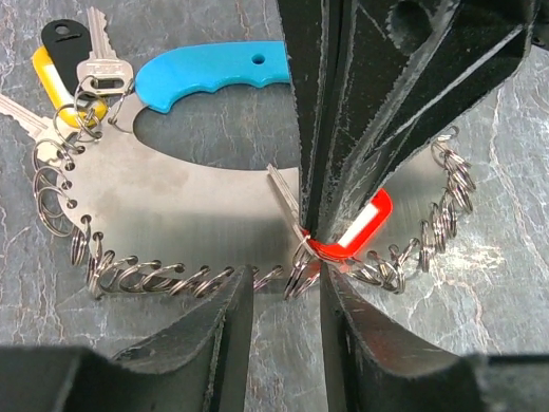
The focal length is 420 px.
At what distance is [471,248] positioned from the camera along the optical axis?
186mm

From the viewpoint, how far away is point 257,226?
18.6 cm

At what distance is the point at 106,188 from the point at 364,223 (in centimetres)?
11.4

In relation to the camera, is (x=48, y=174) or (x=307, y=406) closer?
(x=307, y=406)

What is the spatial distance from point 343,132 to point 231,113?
0.12 metres

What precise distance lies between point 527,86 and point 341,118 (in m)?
0.17

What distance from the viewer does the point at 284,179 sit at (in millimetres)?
191

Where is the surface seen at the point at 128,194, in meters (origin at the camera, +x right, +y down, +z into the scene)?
(-0.065, -0.005, 0.187)

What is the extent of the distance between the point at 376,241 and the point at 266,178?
0.06 metres

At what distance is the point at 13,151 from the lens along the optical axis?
195 mm

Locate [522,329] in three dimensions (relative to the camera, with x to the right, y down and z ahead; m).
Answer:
(0.110, 0.055, 0.177)

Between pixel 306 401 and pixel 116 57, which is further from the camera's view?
pixel 116 57

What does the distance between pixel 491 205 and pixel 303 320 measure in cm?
10.5

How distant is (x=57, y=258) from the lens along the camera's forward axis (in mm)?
181

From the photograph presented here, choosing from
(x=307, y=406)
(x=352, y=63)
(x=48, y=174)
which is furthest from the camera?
(x=48, y=174)

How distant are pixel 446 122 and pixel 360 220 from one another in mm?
48

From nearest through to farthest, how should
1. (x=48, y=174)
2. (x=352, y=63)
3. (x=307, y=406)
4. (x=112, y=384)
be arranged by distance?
(x=112, y=384)
(x=352, y=63)
(x=307, y=406)
(x=48, y=174)

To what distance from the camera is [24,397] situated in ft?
0.10

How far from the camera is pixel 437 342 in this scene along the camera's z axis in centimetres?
17.4

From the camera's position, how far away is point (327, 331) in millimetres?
122

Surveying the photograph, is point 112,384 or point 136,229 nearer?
point 112,384

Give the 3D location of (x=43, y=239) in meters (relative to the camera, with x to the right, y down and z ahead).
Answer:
(-0.101, 0.015, 0.184)

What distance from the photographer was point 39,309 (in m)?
0.17
